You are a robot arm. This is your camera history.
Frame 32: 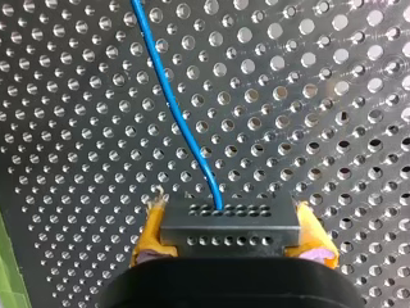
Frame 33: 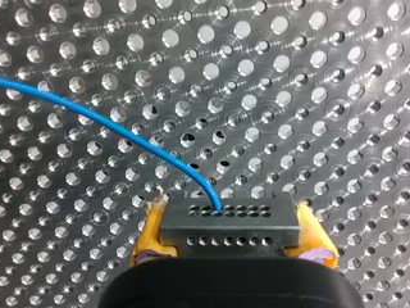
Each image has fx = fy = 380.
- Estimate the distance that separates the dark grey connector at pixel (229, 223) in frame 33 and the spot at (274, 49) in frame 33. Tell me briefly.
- Just about 5.2 inches.
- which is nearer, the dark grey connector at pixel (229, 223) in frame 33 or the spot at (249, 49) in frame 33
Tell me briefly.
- Should be the dark grey connector at pixel (229, 223) in frame 33.
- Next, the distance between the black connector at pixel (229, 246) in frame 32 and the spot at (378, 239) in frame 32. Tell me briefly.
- The distance is about 8.2 inches.
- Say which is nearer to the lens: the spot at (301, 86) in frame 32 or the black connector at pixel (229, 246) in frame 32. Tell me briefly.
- The black connector at pixel (229, 246) in frame 32.
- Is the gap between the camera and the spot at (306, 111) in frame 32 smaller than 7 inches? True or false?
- false
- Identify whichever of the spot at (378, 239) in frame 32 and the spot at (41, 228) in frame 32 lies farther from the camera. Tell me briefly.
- The farther one is the spot at (41, 228) in frame 32.
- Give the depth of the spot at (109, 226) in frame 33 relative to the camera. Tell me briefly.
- The camera is 10.7 inches from the spot at (109, 226) in frame 33.
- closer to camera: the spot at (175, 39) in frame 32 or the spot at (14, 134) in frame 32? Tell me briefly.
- The spot at (175, 39) in frame 32 is closest.
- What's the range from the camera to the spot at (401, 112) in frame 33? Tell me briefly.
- Depth: 8.6 inches.
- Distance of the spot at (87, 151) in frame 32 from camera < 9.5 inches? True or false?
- false
